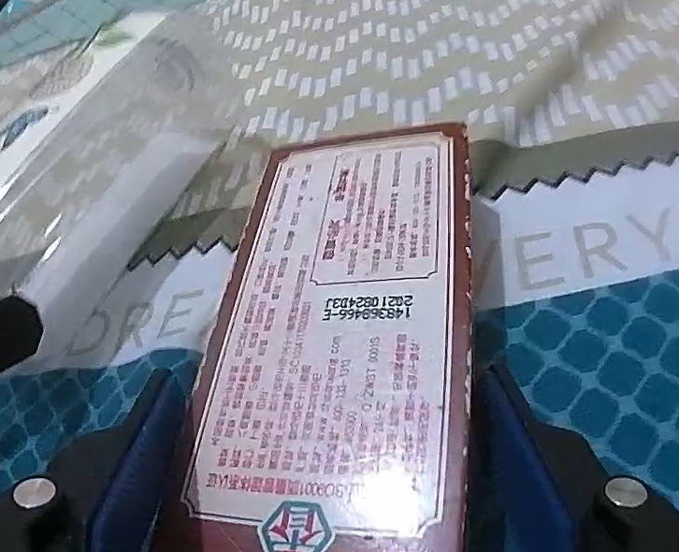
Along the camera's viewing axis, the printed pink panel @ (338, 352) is 11.7 cm out.
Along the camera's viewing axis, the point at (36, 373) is 17.8 cm out.
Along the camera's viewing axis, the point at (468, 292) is 11.7 cm out.
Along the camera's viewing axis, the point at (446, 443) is 9.8 cm out.
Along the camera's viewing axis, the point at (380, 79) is 23.8 cm out.
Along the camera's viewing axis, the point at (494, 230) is 16.5 cm out.
